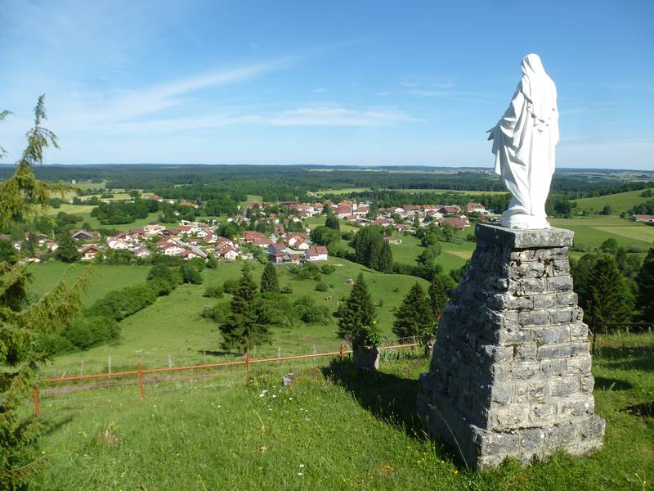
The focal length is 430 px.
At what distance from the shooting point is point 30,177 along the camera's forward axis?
191 inches

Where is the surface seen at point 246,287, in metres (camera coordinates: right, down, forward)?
(-6.62, 3.46, 35.03)

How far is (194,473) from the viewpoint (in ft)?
18.8

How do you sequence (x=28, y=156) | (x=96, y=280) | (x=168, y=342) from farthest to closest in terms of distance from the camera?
(x=96, y=280) → (x=168, y=342) → (x=28, y=156)

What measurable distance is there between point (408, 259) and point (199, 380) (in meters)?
66.7

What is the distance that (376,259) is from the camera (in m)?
73.4

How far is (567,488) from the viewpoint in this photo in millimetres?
4977

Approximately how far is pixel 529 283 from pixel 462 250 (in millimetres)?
77866

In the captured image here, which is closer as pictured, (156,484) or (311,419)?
(156,484)

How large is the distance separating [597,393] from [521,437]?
321cm

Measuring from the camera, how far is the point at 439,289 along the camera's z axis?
1802 inches

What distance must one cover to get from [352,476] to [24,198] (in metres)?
5.25

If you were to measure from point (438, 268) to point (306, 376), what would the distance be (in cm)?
5786

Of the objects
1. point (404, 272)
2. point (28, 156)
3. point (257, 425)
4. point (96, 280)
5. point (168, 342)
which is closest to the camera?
point (28, 156)

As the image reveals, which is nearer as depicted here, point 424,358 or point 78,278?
point 78,278

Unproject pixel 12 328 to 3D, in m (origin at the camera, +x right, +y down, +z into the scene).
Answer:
(-3.32, 0.88, 4.50)

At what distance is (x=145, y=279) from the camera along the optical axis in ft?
198

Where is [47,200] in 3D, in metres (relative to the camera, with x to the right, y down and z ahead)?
(-3.26, -0.53, 4.98)

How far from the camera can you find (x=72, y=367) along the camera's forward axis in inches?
1036

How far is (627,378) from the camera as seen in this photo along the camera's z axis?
834 cm

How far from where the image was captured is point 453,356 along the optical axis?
633 centimetres

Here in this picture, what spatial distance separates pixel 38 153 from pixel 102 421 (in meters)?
5.29
